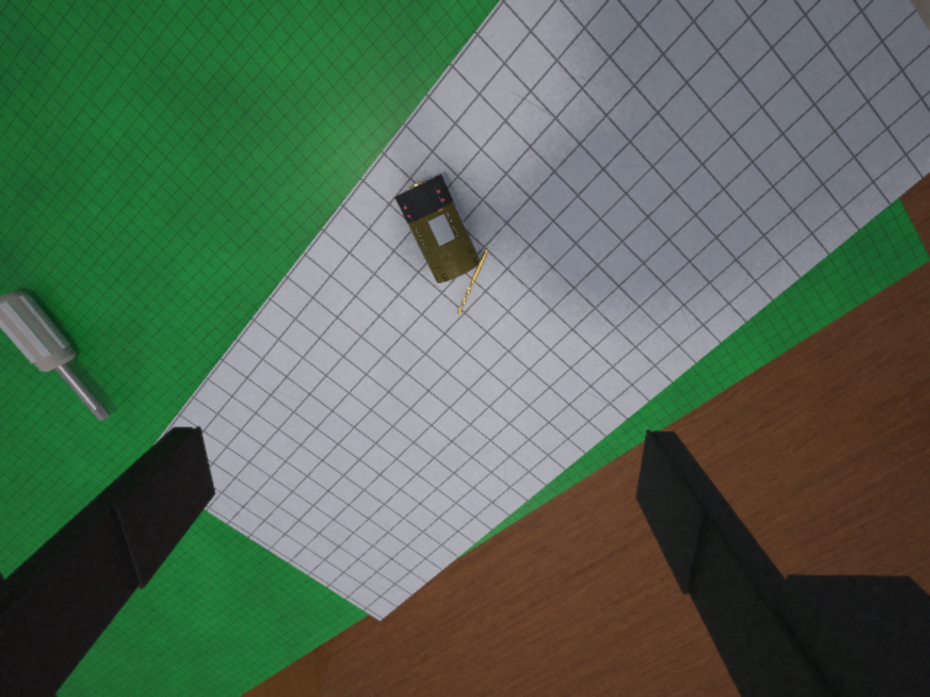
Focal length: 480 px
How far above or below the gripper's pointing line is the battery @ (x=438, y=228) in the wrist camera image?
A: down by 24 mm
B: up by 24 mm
B
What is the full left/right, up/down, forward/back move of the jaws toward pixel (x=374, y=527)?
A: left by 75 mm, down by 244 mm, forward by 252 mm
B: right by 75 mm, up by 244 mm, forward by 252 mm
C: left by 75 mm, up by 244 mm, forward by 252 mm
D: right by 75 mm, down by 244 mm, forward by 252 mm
A
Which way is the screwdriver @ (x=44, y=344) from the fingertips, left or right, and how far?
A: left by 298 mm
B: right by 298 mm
A
